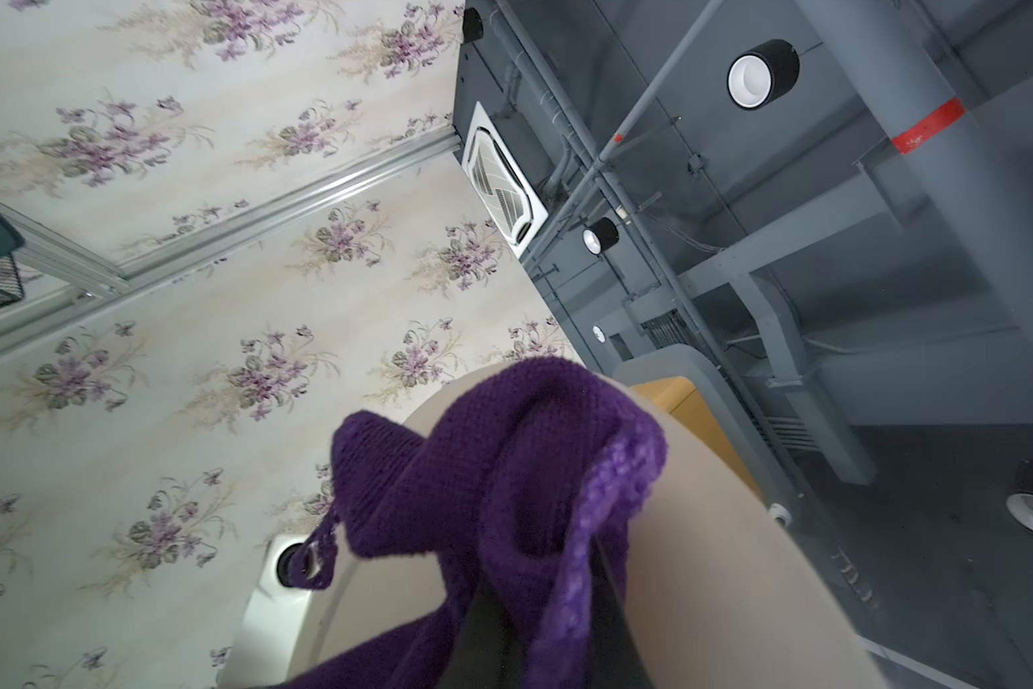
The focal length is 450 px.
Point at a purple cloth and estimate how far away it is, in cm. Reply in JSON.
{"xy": [531, 474], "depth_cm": 8.1}
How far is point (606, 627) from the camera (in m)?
0.065
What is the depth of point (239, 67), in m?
0.499
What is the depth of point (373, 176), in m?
0.800
